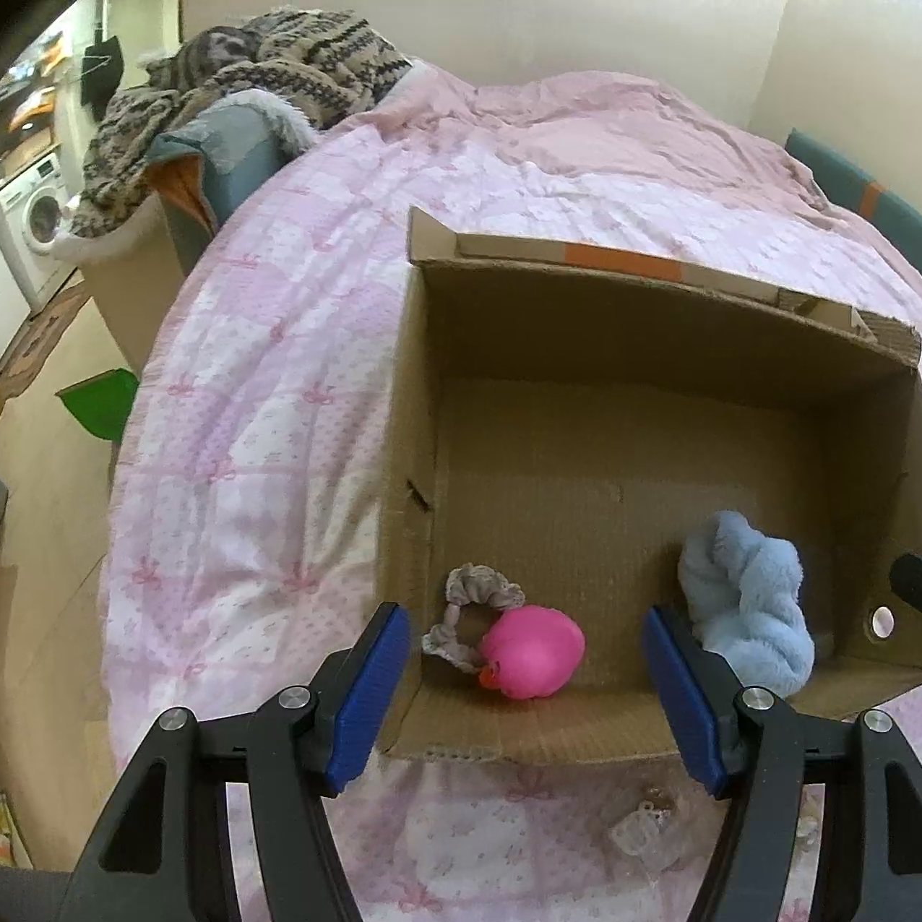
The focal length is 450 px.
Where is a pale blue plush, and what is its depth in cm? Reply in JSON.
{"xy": [740, 579], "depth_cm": 20.0}
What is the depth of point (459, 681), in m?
0.213
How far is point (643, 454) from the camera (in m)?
0.258
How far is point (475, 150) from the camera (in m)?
0.595
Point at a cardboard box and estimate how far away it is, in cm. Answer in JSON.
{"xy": [584, 402], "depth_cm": 26.1}
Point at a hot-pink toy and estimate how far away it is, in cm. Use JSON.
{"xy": [532, 650], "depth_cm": 18.0}
